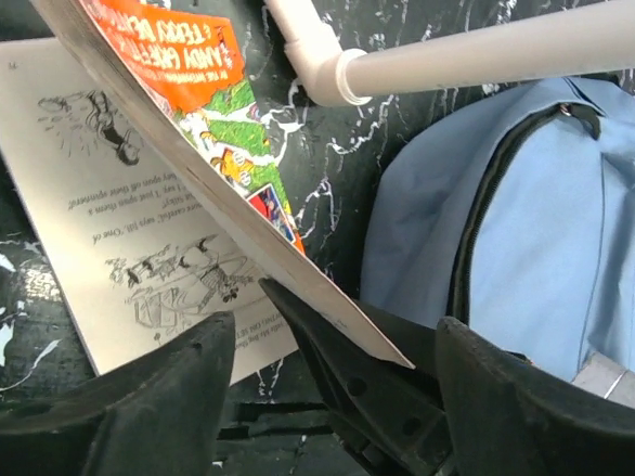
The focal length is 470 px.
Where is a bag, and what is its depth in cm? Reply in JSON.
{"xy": [529, 239], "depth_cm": 36.0}
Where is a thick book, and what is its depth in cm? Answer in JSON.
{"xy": [146, 232], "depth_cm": 28.1}
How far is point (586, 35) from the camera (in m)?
0.174
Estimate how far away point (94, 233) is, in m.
0.264
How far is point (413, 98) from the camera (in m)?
0.387
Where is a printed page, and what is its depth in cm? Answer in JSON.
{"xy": [152, 268], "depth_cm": 28.7}
